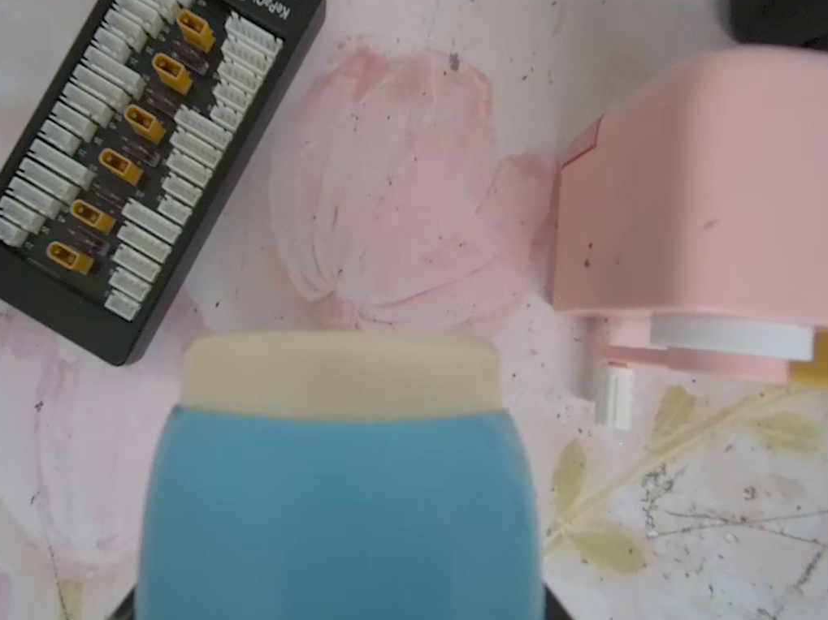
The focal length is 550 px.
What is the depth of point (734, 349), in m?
0.132
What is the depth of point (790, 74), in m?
0.129
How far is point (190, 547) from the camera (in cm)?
6.1
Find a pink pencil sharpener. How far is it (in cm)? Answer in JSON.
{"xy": [728, 182], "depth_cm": 12.8}
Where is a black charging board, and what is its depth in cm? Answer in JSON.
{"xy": [67, 271], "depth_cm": 18.6}
